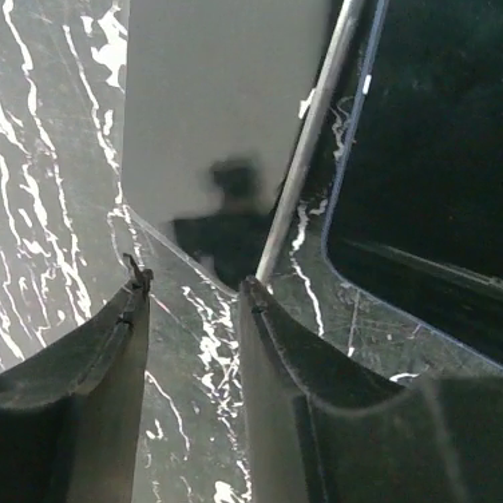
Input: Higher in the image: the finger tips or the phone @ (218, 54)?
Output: the phone @ (218, 54)
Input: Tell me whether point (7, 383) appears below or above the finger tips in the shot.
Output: below
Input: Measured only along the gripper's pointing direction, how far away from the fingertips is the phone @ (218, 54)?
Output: 0.055 metres
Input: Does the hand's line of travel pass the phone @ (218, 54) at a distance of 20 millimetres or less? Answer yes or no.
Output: no
